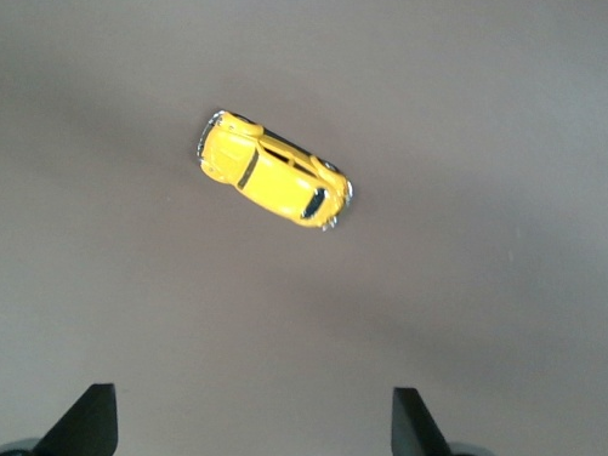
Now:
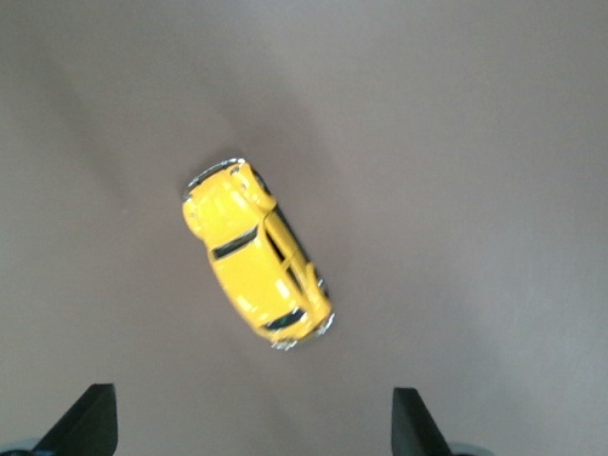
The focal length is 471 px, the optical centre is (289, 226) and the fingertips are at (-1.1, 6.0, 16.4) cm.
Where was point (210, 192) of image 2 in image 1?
[213, 146]
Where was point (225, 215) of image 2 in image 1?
[232, 155]
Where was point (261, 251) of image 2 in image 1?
[269, 164]
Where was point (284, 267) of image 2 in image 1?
[291, 165]
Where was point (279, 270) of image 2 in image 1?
[290, 170]
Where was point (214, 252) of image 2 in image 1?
[239, 186]
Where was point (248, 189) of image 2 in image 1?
[237, 128]
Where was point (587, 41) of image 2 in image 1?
out of view
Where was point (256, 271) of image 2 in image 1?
[275, 179]
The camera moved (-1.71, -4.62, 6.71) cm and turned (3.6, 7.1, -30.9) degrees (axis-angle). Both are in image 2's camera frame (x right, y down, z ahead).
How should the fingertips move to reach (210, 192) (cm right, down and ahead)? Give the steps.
Match in image 1: (213, 146)
Lens distortion: small
Without the rotation = (213, 146) rotated by (-3.6, -7.1, 30.9) degrees = (201, 130)
Shift in y = 130 - 192 = -62 px
Pixels from centre = 130 - 226 = -96 px
Depth = (focal length * move down - pixels from centre * move ahead) / shift = (471 * (-4.62) - (-96) * 6.71) / (-62) = (-2176.02 - (-644.16)) / (-62) = -1531.86 / (-62) = 24.7 cm
Right of the camera = (x - centre x) * depth / focal length = (210 - 289) * 24.7 / 471 = -4.1 cm
Down from the camera = (y - centre y) * depth / focal length = (192 - 226) * 24.7 / 471 = -1.8 cm
From the fingertips = (right, down, depth) - fingertips = (-4.1, -1.8, 24.7) - (-1.1, 6.0, 16.4) = (-3.0, -7.8, 8.3) cm
Would closing now pinch that exact spot? no
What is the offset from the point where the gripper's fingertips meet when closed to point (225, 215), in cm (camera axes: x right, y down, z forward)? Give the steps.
Match in image 1: (232, 155)
Lens distortion: small
Without the rotation = (232, 155) rotated by (-3.6, -7.1, 30.9) degrees = (213, 148)
Shift in y = 148 - 215 = -67 px
Pixels from centre = 148 - 226 = -78 px
Depth = (focal length * move down - pixels from centre * move ahead) / shift = (471 * (-4.62) - (-78) * 6.71) / (-67) = (-2176.02 - (-523.38)) / (-67) = -1652.64 / (-67) = 24.7 cm
Right of the camera = (x - centre x) * depth / focal length = (225 - 289) * 24.7 / 471 = -3.4 cm
Down from the camera = (y - centre y) * depth / focal length = (215 - 226) * 24.7 / 471 = -0.6 cm
From the fingertips = (right, down, depth) - fingertips = (-3.4, -0.6, 24.7) - (-1.1, 6.0, 16.4) = (-2.3, -6.6, 8.3) cm
Would closing now pinch that exact spot? no
